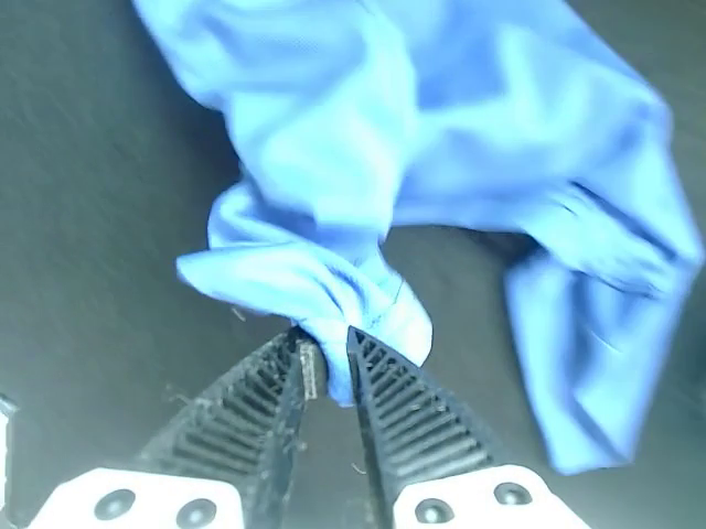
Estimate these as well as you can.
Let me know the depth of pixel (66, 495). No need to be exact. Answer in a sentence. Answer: The estimated depth of pixel (66, 495) from the camera is 0.07 metres.
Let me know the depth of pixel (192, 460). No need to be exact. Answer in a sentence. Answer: The estimated depth of pixel (192, 460) from the camera is 0.09 metres.
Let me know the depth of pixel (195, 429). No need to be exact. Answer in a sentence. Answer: The estimated depth of pixel (195, 429) from the camera is 0.09 metres.
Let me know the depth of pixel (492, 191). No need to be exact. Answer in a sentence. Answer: The estimated depth of pixel (492, 191) from the camera is 0.21 metres.
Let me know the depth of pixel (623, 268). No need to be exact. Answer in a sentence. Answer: The estimated depth of pixel (623, 268) from the camera is 0.22 metres.
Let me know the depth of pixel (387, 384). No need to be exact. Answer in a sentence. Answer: The estimated depth of pixel (387, 384) from the camera is 0.11 metres.
